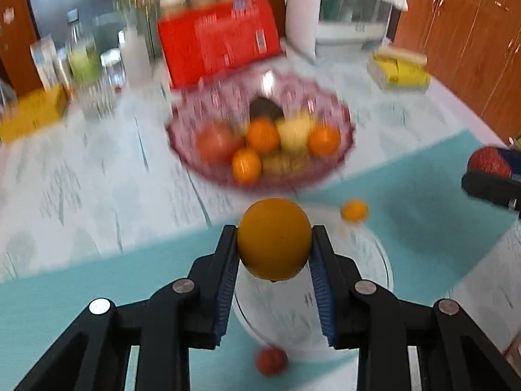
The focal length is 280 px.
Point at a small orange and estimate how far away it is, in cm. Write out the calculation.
Pixel: (354, 210)
Endpoints: (340, 211), (369, 211)
Apparent size = 369 - 340 = 29 px
True size ≈ 3.9 cm
Distance from the camera = focal length * true size / apparent size = 280 * 3.9 / 29 = 37.7 cm
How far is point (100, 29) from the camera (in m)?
0.513
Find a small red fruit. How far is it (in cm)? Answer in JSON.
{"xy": [271, 361], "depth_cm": 22.5}
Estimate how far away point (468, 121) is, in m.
0.552
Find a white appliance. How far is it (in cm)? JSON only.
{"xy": [339, 1], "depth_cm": 54.9}
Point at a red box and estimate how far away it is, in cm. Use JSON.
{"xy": [221, 42], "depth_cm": 54.2}
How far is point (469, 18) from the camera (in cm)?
138.2
